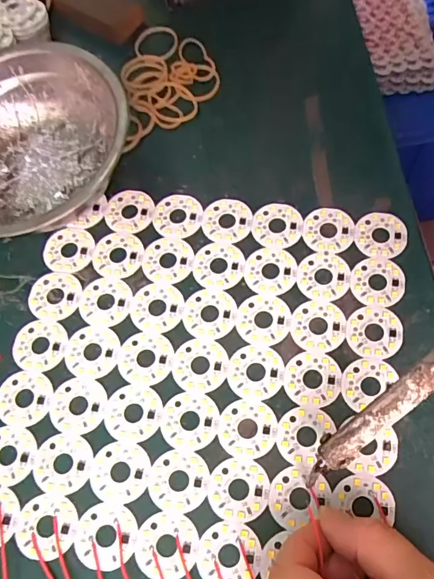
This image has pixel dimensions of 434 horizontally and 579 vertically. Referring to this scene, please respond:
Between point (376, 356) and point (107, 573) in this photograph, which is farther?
point (376, 356)

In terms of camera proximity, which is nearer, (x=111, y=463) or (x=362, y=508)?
(x=362, y=508)

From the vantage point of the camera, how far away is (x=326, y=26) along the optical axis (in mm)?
332

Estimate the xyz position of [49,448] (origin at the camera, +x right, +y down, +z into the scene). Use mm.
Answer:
(-88, 85, 232)

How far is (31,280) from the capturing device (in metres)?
0.280

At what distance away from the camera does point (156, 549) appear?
202mm

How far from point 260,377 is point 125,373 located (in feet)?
0.245

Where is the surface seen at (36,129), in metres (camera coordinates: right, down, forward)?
(-0.117, -0.101, 0.326)

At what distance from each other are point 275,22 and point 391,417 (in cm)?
29.1

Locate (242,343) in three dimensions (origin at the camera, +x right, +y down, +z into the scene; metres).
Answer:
(0.014, 0.031, 0.245)

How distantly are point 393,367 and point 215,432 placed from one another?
0.333 feet

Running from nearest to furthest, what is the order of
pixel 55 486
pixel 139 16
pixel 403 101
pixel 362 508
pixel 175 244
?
1. pixel 362 508
2. pixel 55 486
3. pixel 175 244
4. pixel 139 16
5. pixel 403 101

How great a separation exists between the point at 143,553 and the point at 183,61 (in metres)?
0.314

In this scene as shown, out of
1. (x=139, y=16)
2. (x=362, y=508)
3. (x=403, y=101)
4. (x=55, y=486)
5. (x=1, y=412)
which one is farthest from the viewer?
(x=403, y=101)

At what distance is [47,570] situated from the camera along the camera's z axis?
204mm

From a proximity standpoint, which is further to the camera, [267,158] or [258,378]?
[267,158]

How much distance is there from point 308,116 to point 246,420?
20.2cm

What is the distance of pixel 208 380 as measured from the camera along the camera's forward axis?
0.779ft

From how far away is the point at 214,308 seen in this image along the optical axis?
0.256 m

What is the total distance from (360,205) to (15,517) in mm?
259

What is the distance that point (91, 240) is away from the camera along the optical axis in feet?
0.943

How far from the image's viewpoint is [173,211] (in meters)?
0.289

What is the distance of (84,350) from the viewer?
0.254m
